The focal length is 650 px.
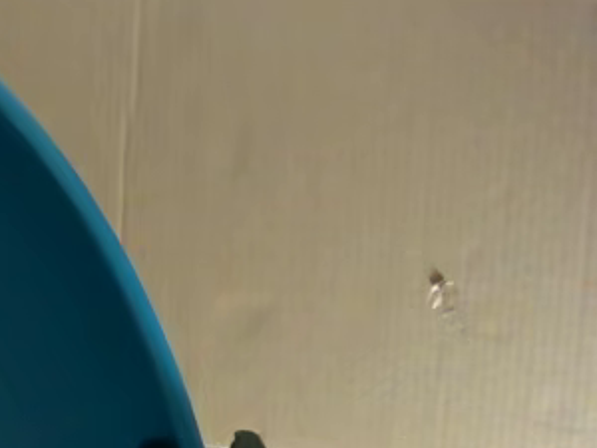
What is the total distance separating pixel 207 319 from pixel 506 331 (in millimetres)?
178

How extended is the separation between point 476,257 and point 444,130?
7.7 centimetres

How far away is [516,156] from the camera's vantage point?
1.290 ft

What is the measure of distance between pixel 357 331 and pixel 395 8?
0.634 ft

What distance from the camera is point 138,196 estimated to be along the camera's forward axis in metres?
0.408

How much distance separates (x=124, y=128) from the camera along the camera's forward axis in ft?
1.338

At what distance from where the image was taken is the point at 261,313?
1.323 ft

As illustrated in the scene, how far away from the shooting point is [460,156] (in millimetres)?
395

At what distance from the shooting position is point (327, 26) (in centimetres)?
39.9

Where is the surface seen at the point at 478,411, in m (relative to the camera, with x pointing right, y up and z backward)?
(0.105, -0.111, -0.396)

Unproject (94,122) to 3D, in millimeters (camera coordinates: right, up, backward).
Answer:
(-133, 66, -409)

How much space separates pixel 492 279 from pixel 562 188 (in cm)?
6.4

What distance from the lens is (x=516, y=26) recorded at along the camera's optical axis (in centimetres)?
39.3

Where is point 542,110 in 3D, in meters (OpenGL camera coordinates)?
(0.136, 0.064, -0.392)

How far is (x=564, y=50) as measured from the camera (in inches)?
15.40

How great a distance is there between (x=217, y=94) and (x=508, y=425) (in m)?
0.264

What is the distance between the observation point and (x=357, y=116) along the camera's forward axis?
39.8cm

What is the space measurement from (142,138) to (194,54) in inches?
2.43
